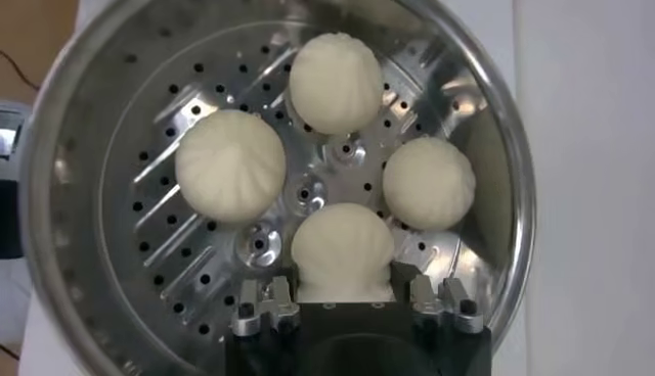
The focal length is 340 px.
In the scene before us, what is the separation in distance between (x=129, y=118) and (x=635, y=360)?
0.703 metres

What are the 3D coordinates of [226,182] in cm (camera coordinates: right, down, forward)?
(-6.4, -0.7, 20.8)

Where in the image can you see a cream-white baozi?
(341, 250)

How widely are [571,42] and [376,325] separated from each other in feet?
1.720

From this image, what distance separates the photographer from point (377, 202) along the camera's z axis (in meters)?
0.275

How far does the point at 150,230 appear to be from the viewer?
0.762 feet

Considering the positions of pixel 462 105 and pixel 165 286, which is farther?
pixel 462 105

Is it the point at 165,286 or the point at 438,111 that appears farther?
the point at 438,111

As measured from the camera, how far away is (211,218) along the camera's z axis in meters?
0.224

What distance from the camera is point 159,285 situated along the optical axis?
22.8 centimetres

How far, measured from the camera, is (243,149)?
0.685 feet

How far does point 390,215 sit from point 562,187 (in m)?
0.357

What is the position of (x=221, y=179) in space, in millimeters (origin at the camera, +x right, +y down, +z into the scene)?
(-67, -9, 207)

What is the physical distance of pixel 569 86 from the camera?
46.3 centimetres

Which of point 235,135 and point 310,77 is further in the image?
point 310,77

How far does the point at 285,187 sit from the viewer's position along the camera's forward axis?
0.854 ft

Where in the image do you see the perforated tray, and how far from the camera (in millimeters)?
(154,235), 232 millimeters

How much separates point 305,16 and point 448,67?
0.392ft

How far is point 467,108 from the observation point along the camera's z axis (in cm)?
26.5
